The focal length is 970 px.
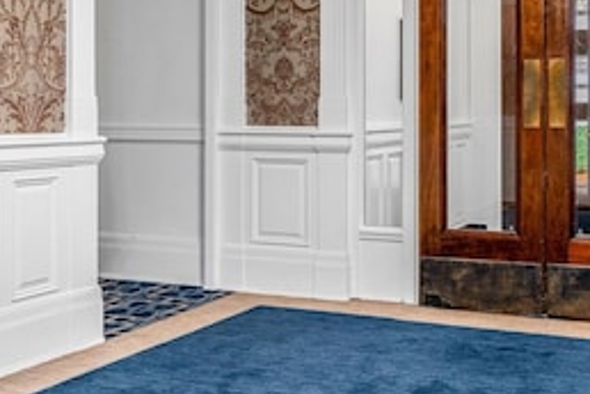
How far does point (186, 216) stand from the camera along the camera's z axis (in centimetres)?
629

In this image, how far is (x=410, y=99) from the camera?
5.56 m

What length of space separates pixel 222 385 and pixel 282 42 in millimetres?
2544

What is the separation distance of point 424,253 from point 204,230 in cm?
143

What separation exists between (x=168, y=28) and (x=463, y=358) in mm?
3033

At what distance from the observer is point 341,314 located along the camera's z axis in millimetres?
5383

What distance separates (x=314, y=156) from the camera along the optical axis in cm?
587

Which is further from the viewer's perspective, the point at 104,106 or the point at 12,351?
the point at 104,106

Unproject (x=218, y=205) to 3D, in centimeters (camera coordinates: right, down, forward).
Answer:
(-48, 4, 614)

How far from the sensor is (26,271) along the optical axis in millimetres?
4476

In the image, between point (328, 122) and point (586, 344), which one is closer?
point (586, 344)

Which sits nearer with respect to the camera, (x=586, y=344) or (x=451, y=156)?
(x=586, y=344)

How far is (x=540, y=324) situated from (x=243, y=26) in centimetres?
254

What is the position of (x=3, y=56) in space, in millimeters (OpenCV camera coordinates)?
(-1266, -617, 4255)

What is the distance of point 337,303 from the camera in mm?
5739

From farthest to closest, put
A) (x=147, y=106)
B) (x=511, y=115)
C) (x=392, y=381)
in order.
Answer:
(x=147, y=106) > (x=511, y=115) > (x=392, y=381)

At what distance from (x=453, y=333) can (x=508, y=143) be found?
1137 mm

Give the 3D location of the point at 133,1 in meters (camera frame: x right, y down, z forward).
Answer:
(-1.07, -1.30, 6.38)

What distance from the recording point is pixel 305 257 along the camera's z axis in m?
5.94

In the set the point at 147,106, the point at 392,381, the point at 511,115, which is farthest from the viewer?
the point at 147,106

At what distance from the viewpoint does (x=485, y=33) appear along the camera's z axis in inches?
211

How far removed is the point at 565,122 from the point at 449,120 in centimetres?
67

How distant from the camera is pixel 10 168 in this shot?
4318 millimetres
